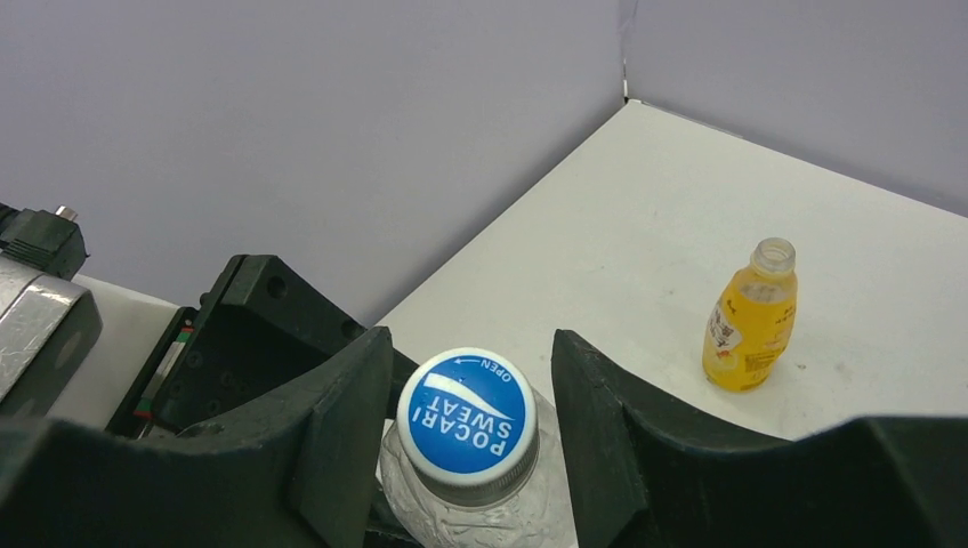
1. If a portrait-mode effect kept the foreground crisp and blurred the background, which of the cap at x=465, y=410 or the yellow bottle at x=755, y=311 would end up sharper? Format: JSON
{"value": "the cap"}
2. Which of the two gets the larger horizontal pixel coordinate, the cap at x=465, y=410 or the yellow bottle at x=755, y=311? Format: JSON
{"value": "the yellow bottle"}
3. Using pixel coordinates with the origin at the top-left corner, does the cap at x=465, y=410 have a smaller x value than the yellow bottle at x=755, y=311? Format: JSON
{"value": "yes"}
